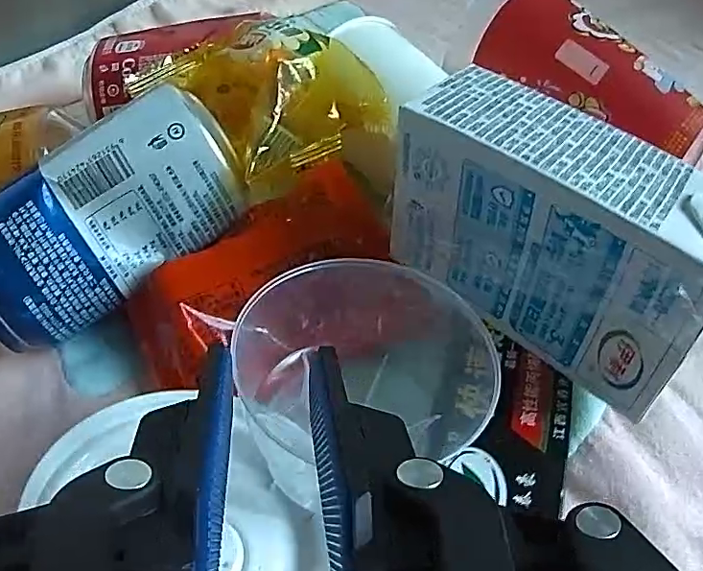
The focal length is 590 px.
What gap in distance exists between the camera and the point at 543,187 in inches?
5.80

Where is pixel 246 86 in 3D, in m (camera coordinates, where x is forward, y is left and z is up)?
(0.203, 0.037, 0.072)

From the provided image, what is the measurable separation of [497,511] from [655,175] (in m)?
0.111

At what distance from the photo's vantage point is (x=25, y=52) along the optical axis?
384 mm

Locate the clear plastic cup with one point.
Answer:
(367, 352)

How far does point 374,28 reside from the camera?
253 millimetres

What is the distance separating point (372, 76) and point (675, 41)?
298 mm

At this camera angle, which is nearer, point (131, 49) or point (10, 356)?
point (10, 356)

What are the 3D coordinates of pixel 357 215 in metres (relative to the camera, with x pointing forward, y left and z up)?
(0.219, -0.002, 0.026)

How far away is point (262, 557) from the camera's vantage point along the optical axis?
0.163 meters

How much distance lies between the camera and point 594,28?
9.02 inches

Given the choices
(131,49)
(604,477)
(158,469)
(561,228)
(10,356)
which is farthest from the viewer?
(131,49)

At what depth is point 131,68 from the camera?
264mm

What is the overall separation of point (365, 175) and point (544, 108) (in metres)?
0.086

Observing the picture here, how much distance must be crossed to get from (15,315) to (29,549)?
0.459ft

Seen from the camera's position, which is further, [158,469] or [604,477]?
[604,477]

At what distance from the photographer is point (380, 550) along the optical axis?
0.073m

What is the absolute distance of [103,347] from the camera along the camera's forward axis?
21.8 cm
